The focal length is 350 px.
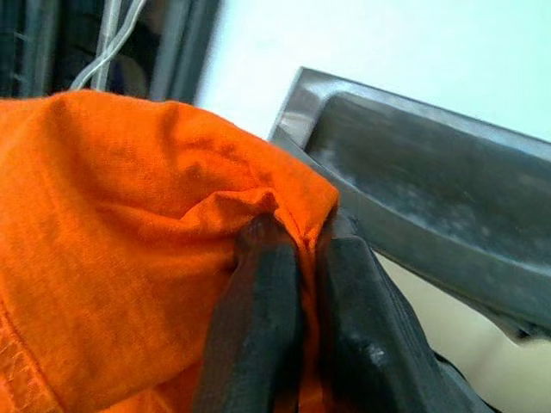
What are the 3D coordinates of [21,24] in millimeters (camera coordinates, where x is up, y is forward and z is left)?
(561, 1097, 800)

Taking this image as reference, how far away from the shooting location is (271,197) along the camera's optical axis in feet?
0.289

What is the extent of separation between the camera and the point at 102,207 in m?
0.079

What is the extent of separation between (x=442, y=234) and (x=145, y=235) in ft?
1.198

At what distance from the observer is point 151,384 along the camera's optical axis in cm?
7.5

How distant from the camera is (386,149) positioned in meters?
0.421

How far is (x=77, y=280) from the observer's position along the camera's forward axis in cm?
7.0

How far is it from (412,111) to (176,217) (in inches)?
15.12

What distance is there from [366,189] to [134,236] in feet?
1.260

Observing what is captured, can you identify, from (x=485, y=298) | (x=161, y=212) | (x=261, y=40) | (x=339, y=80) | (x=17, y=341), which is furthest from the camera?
(x=261, y=40)

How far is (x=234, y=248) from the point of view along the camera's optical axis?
0.288ft

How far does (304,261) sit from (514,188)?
0.356m

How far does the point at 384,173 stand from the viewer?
1.385ft

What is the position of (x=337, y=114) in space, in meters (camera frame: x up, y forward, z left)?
(0.114, 0.452, -0.080)

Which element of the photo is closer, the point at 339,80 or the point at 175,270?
the point at 175,270

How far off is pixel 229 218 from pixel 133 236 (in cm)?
2.3

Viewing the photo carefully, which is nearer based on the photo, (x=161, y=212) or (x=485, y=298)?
(x=161, y=212)

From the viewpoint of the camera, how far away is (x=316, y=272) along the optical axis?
0.074 meters

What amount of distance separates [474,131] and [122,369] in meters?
0.400

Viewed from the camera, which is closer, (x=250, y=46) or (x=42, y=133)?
(x=42, y=133)

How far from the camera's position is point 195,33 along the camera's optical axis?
0.729 meters

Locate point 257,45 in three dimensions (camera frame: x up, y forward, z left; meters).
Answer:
(0.304, 0.670, 0.035)

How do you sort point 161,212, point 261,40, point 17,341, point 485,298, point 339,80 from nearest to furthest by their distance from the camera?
point 17,341 < point 161,212 < point 485,298 < point 339,80 < point 261,40
